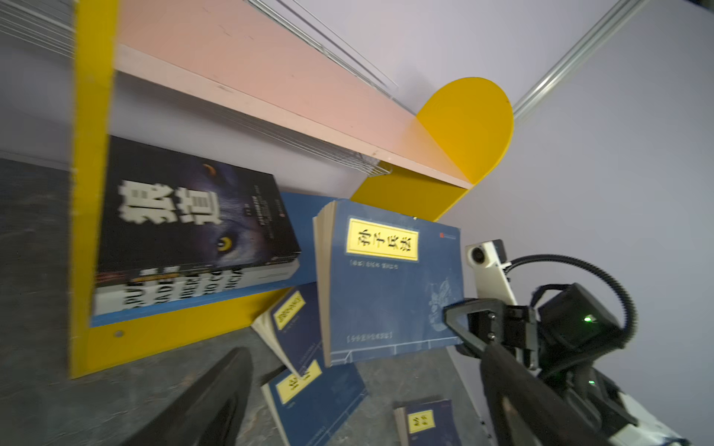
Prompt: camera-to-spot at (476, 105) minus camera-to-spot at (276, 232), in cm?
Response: 11 centimetres.

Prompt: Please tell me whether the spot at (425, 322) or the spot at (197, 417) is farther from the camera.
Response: The spot at (425, 322).

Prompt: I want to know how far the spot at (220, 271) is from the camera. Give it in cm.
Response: 31 centimetres.

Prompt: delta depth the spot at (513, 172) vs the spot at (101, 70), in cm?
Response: 68 centimetres.

